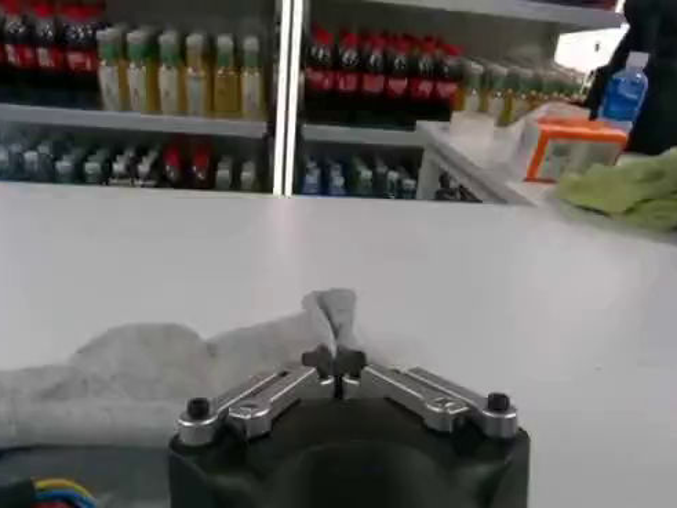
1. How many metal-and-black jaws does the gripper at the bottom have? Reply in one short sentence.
The gripper has two jaws.
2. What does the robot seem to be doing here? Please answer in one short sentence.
The gripper seems to be picking up or moving a cloth on a white surface.
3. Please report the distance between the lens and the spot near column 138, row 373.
About 25.6 centimetres from the camera.
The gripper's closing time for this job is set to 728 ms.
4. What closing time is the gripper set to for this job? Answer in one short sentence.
The gripper's closing time is set to 728 ms.
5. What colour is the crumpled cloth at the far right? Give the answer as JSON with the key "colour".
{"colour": "green"}
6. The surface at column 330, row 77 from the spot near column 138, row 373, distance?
~112.5 centimetres
